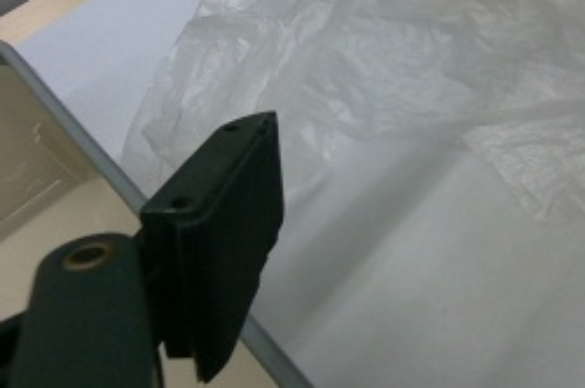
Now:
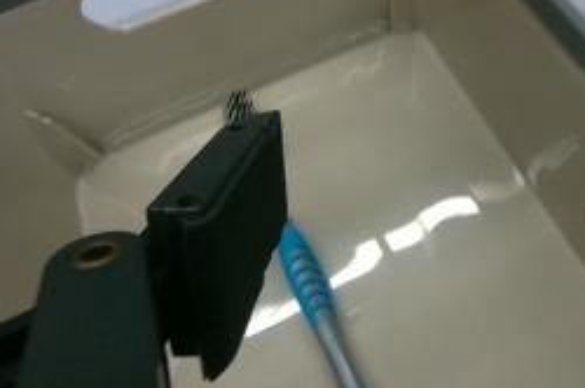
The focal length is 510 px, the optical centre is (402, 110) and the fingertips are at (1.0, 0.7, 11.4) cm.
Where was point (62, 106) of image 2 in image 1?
out of view
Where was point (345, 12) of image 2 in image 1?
[16, 183]
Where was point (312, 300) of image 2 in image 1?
out of view
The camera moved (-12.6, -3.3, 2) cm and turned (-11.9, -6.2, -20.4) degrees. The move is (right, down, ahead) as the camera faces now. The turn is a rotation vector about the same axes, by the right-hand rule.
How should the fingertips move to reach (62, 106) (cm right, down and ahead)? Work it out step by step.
Match in image 1: out of view, so can't triangulate
Depth by eye ≈ 20.3 cm
Right of the camera ≈ -13.7 cm
Down from the camera ≈ -0.2 cm
From the fingertips = (right, down, depth) - fingertips = (-13.7, -0.2, 20.3) - (1.0, 0.7, 11.4) = (-14.7, -0.9, 8.9) cm
Between the fingers? no
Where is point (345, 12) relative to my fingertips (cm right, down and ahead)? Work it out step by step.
Match in image 1: (16, 183)
Lens distortion: small
Corrected for the turn = (16, 183) rotated by (11.9, 6.2, 20.4) degrees = (107, -45)
Shift in x = 107 - 345 = -238 px
Pixels from centre = 107 - 402 = -295 px
Depth = (focal length · move right - pixels from centre · move ahead) / shift = (510 · (-12.6) - (-295) · 2) / (-238) = (-6426 - (-590)) / (-238) = -5836 / (-238) = 24.5 cm
Right of the camera = (x - centre x) · depth / focal length = (345 - 402) · 24.5 / 510 = -2.7 cm
Down from the camera = (y - centre y) · depth / focal length = (12 - 110) · 24.5 / 510 = -4.7 cm
From the fingertips = (right, down, depth) - fingertips = (-2.7, -4.7, 24.5) - (1.0, 0.7, 11.4) = (-3.7, -5.4, 13.1) cm
Between the fingers? no
